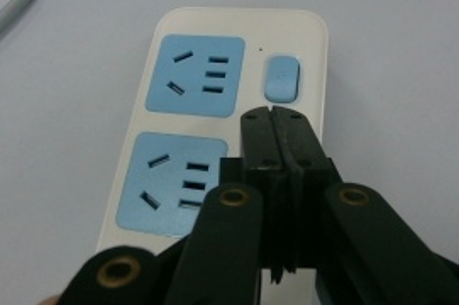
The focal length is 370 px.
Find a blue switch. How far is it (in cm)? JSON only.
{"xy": [283, 65], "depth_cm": 13.4}
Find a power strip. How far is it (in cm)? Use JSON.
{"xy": [239, 58], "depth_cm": 13.9}
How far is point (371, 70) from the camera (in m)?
0.163
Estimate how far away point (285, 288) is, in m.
0.088
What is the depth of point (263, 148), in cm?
8.5
